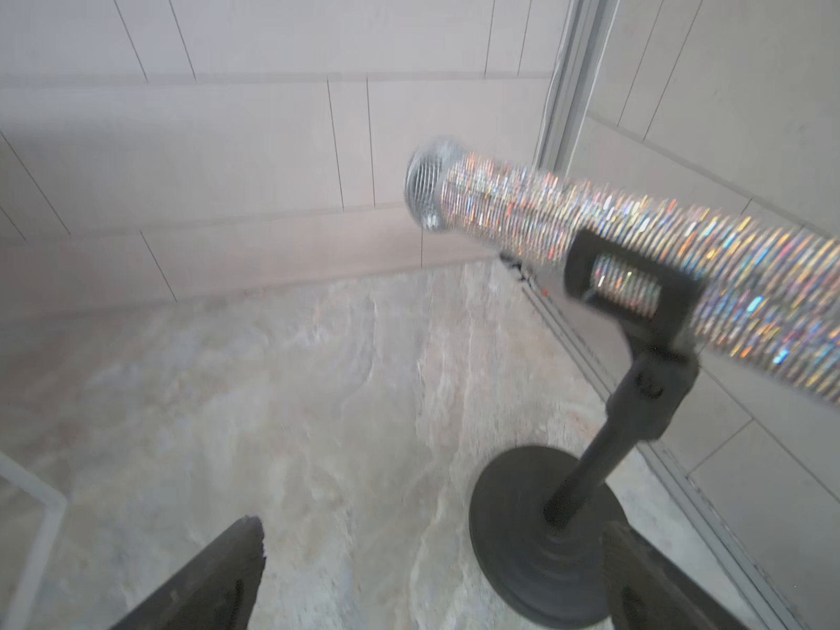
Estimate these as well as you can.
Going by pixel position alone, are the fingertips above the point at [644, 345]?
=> No.
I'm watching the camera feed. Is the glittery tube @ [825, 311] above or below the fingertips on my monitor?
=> In the image, the glittery tube @ [825, 311] is above the fingertips.
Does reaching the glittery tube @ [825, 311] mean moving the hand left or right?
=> right
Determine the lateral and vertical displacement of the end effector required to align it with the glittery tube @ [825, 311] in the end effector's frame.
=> It's 10.4cm to the right and 5.1cm up.
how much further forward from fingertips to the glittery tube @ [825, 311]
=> It's 2.4cm.
